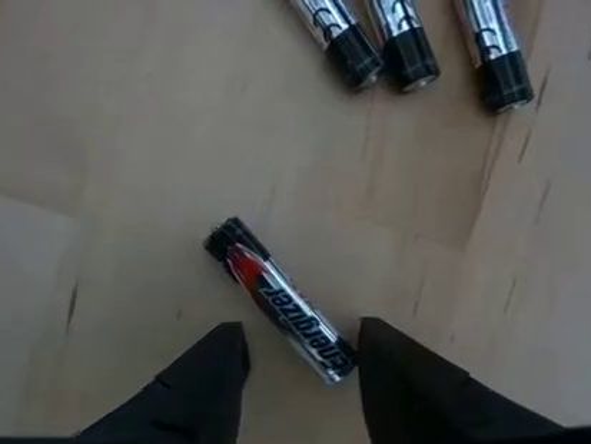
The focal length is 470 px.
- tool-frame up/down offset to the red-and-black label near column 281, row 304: up 1.4 centimeters
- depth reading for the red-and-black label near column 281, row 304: 9.4 centimeters
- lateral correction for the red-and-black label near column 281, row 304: left 0.3 centimeters
